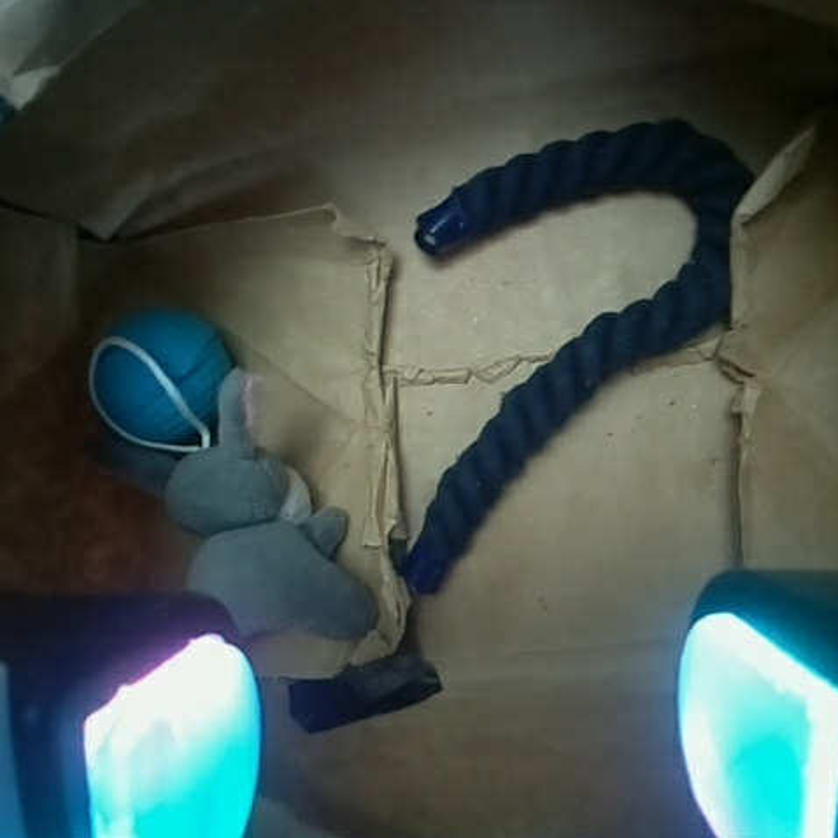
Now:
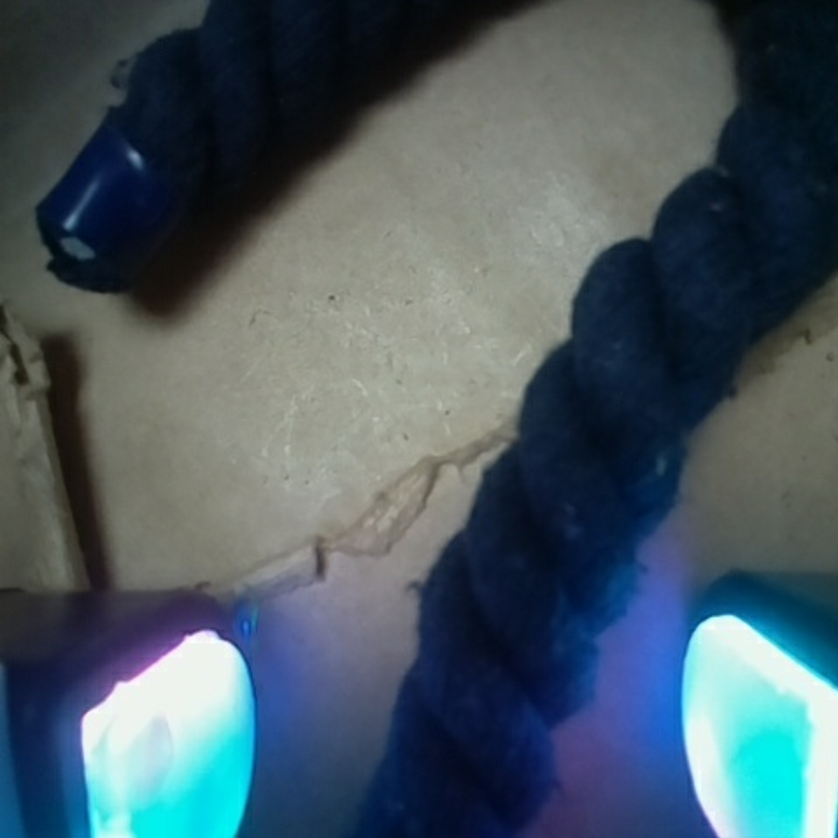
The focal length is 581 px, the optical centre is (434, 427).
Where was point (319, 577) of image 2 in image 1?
[465, 382]
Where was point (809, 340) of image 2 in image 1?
[669, 366]
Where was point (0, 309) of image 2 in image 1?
[384, 243]
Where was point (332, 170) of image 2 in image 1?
[524, 232]
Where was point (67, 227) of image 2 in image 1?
[431, 231]
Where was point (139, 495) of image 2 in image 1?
[407, 329]
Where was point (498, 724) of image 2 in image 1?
[514, 439]
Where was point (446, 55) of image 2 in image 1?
[586, 203]
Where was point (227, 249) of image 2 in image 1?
[472, 247]
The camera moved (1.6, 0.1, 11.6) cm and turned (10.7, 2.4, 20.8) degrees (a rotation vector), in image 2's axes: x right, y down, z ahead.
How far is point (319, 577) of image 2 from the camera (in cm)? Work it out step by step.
Match in image 1: (465, 382)
Lens distortion: small
Corrected for the turn = (465, 382) rotated by (-10.7, -2.4, -20.8) degrees = (443, 485)
Shift in x = 443 - 319 = 124 px
Pixels from centre = 443 - 434 = 9 px
Depth = (focal length × move right - pixels from centre × move ahead) / shift = (581 × 1.6 - 9 × 11.6) / 124 = (929.6 - 104.4) / 124 = 825.2 / 124 = 6.7 cm
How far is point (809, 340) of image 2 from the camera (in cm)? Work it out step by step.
Match in image 1: (669, 366)
Lens distortion: too large to triangulate
Depth by eye ≈ 6.3 cm
